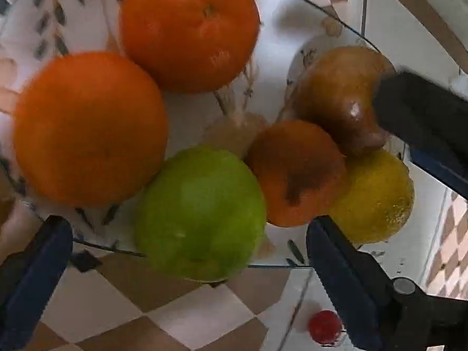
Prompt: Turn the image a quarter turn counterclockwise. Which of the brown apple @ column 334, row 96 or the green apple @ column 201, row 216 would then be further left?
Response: The brown apple.

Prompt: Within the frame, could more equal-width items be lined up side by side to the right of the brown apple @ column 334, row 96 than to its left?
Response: No.

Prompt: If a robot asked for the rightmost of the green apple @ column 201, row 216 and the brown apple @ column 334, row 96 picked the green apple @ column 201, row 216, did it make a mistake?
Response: Yes.

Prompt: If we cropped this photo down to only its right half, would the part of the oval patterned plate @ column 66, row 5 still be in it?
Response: No.

